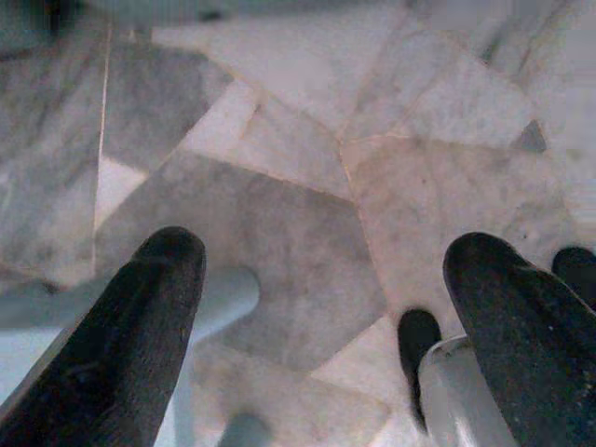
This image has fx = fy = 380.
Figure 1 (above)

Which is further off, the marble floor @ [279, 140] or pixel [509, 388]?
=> marble floor @ [279, 140]
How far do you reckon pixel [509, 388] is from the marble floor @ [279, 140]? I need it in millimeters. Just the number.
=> 624
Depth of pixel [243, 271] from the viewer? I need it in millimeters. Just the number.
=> 658
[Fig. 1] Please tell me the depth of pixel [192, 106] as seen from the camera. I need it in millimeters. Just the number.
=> 693
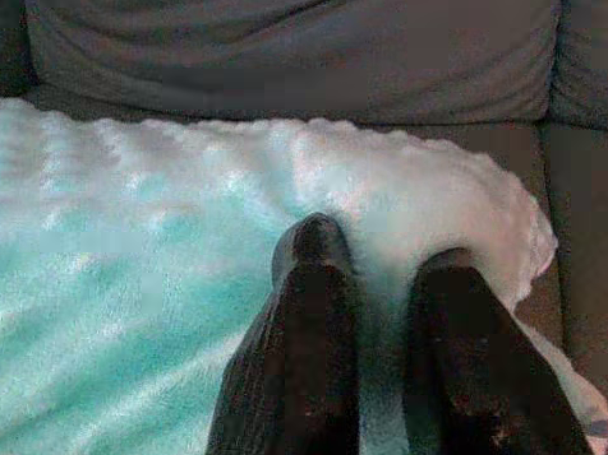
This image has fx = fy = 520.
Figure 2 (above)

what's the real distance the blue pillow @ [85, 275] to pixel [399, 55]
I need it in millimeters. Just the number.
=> 358
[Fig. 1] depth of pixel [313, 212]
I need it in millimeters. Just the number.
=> 655
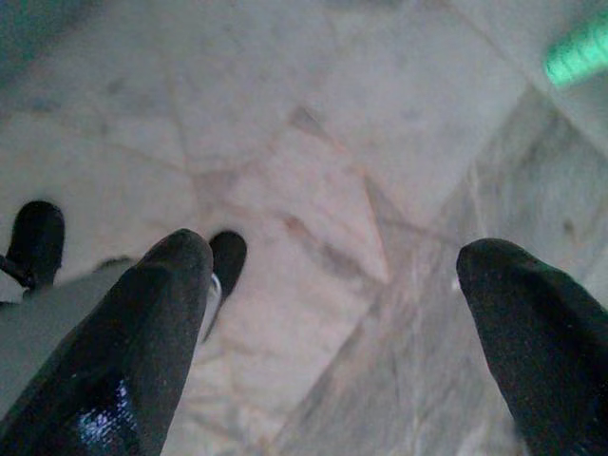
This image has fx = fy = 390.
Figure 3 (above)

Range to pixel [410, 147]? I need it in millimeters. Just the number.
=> 694
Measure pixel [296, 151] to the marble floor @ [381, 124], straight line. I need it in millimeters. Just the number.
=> 162
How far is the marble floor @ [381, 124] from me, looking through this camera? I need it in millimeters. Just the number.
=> 687
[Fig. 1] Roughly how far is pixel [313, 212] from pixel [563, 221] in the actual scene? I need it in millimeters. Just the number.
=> 402
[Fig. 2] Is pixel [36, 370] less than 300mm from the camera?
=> Yes.
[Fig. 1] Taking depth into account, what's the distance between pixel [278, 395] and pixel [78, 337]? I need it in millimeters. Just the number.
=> 666
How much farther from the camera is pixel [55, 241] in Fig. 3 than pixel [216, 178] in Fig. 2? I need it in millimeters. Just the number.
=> 422
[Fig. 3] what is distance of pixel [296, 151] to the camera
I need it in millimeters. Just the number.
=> 667
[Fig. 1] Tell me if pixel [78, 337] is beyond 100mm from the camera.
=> No.
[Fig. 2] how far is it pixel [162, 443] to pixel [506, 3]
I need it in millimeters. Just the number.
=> 413
